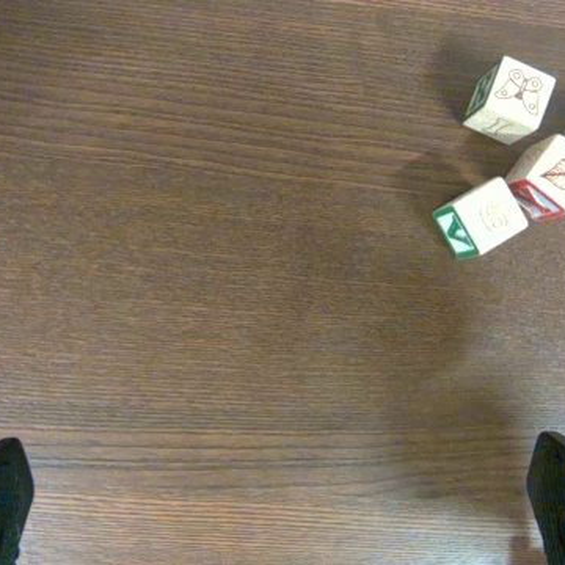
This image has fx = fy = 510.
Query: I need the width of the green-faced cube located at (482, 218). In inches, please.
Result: Approximately 1.5 inches.
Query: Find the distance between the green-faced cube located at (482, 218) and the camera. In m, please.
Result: Approximately 0.256 metres.
